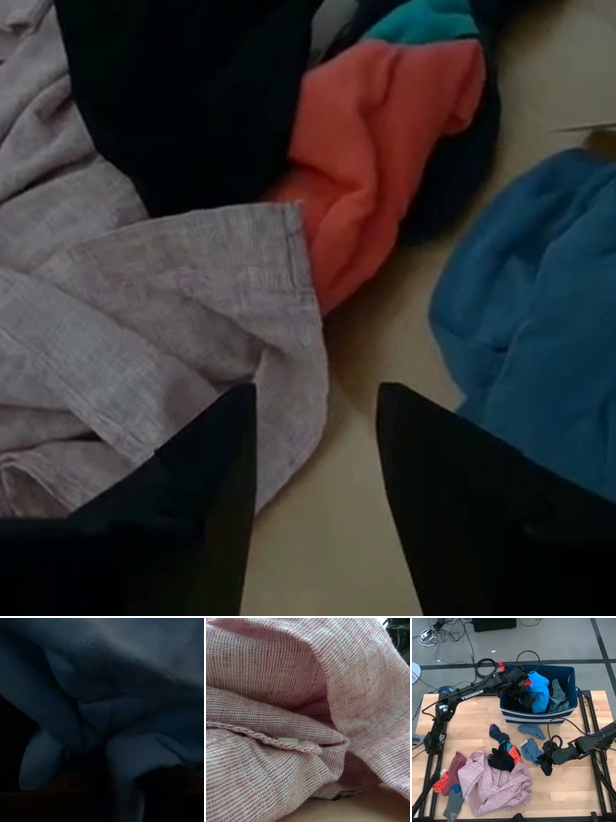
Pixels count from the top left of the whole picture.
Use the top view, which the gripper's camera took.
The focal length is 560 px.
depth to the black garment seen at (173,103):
21.4 cm.
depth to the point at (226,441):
7.8 cm.
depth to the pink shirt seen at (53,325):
20.8 cm.
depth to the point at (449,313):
20.3 cm.
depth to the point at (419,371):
21.8 cm.
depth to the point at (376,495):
20.8 cm.
